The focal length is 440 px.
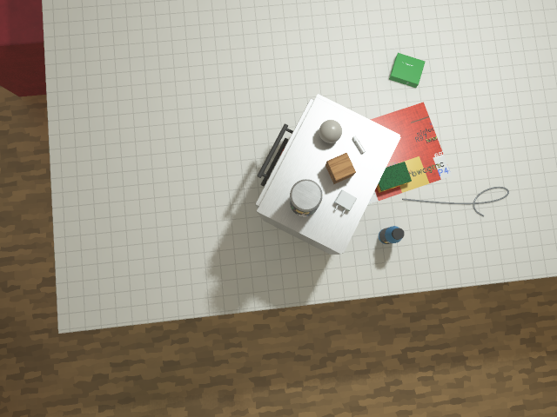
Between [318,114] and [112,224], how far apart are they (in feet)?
2.206

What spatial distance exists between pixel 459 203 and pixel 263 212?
62.1 cm

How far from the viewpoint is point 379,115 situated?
4.259ft

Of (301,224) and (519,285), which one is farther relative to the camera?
(519,285)

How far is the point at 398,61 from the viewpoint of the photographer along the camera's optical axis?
1285 millimetres

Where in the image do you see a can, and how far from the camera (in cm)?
(305, 197), 88.1 cm

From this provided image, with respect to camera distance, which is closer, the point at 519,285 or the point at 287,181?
the point at 287,181

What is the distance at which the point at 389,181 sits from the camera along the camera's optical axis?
1237 mm

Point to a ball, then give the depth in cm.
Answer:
(330, 131), 96.6 cm

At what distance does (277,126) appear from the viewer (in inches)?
51.27

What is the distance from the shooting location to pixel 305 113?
40.79 inches

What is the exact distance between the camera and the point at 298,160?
1.014 metres

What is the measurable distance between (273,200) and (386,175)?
15.88 inches

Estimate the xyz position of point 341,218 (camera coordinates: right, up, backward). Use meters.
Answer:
(0.144, -0.023, -0.997)

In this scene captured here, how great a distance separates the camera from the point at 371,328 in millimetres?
1896

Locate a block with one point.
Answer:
(340,168)

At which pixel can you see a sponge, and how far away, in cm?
(393, 177), 123.8 cm

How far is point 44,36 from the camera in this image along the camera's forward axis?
134.9 centimetres

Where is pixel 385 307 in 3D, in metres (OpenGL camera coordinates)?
(0.472, -0.436, -1.904)

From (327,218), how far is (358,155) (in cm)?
16.2

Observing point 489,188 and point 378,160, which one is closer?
point 378,160
